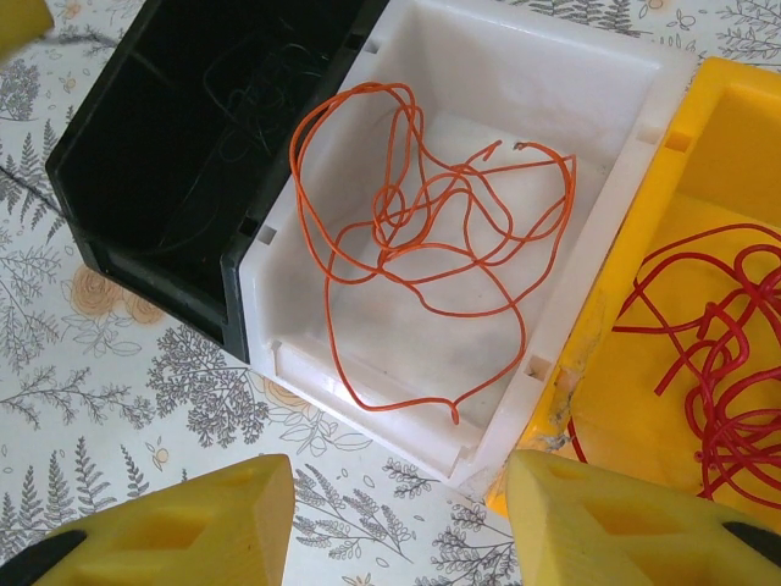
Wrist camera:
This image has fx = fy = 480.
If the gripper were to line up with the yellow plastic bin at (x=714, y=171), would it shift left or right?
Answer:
right
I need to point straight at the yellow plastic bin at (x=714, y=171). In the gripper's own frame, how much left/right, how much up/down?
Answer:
Right 13.1 cm, then up 3.5 cm.
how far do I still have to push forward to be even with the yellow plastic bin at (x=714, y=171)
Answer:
Approximately 12.5 cm.
